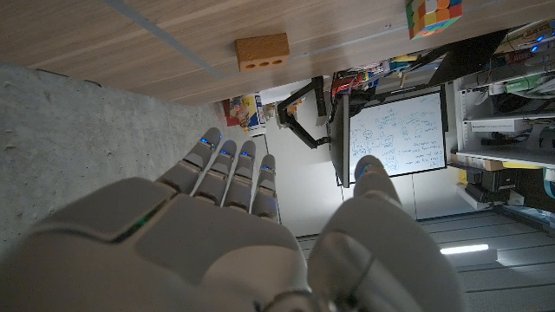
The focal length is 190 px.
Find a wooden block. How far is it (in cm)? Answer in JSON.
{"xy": [263, 51], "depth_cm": 36.1}
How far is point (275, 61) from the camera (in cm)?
39.5
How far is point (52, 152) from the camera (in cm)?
32.2
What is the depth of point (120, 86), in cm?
44.3
